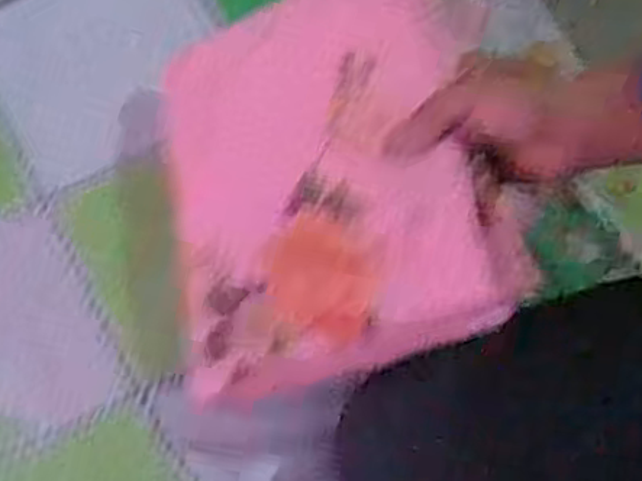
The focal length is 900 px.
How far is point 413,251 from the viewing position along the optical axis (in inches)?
22.42

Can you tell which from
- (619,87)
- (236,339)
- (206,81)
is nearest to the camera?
(619,87)

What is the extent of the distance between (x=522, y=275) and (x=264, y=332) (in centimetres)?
17.0

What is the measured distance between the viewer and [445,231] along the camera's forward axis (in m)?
0.565

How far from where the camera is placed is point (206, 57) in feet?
2.275

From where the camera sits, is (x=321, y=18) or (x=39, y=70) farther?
(x=39, y=70)

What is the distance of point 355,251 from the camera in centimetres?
58.0

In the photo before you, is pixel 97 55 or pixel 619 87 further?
pixel 97 55

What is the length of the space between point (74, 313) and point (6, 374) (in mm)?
68

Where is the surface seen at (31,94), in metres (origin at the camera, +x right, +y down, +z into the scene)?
(-0.238, -0.119, 0.730)

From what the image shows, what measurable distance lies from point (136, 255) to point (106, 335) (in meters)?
0.067

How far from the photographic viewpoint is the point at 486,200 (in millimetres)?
561

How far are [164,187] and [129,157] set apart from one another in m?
0.041

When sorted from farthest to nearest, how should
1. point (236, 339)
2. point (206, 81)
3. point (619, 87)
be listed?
point (206, 81), point (236, 339), point (619, 87)

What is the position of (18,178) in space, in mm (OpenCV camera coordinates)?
(-243, -49, 715)

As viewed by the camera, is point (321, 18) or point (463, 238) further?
point (321, 18)

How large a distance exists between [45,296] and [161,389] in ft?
0.389

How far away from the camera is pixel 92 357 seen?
68.3cm

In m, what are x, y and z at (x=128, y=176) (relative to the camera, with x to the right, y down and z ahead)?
(-0.156, -0.052, 0.724)

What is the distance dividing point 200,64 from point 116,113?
92 millimetres

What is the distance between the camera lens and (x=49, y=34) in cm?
74.8

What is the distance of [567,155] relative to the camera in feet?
1.837

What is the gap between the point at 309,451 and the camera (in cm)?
67.0
